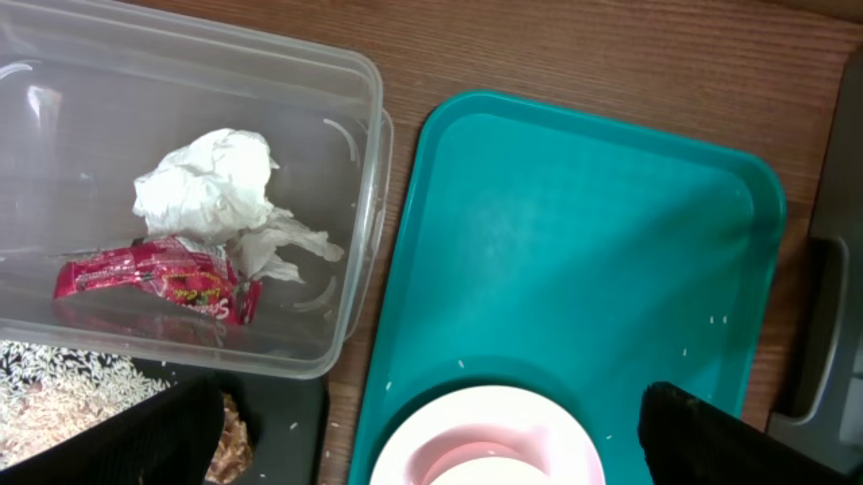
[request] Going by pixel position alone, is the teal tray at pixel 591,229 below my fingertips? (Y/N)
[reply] N
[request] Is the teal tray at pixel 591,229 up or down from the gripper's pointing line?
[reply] down
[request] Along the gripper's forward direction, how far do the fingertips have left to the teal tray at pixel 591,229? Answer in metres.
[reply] 0.256 metres
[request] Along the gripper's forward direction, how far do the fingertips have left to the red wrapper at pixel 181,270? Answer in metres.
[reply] 0.178 metres
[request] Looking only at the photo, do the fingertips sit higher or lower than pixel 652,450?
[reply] higher
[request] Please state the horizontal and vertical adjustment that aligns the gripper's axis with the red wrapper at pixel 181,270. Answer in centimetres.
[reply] 16.4 centimetres to the left; 6.9 centimetres down
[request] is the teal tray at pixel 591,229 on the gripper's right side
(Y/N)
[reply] Y
